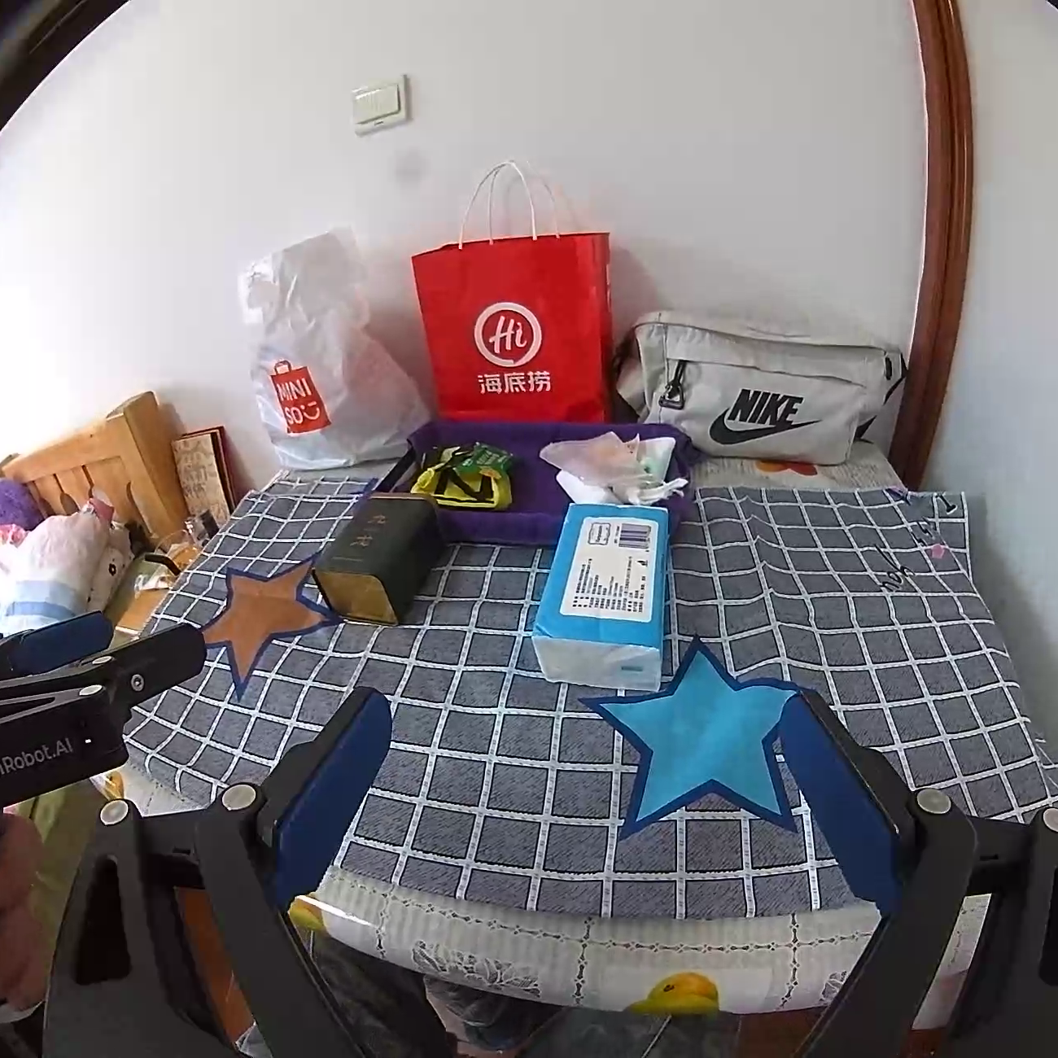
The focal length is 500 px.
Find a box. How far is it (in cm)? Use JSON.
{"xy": [596, 630], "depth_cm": 33.9}
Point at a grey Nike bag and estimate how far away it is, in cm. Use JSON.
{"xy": [749, 391], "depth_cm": 56.3}
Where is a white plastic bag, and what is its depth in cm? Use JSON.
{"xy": [334, 398], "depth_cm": 54.9}
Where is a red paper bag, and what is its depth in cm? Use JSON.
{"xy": [515, 313], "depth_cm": 55.2}
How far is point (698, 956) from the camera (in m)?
0.21
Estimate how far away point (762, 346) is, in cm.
55.1
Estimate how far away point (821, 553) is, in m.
0.47
